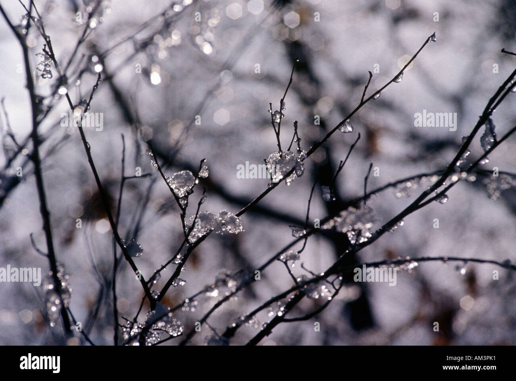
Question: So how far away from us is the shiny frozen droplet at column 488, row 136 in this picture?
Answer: 15.2 centimeters

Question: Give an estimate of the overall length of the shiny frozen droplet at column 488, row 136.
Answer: 1.6 centimeters

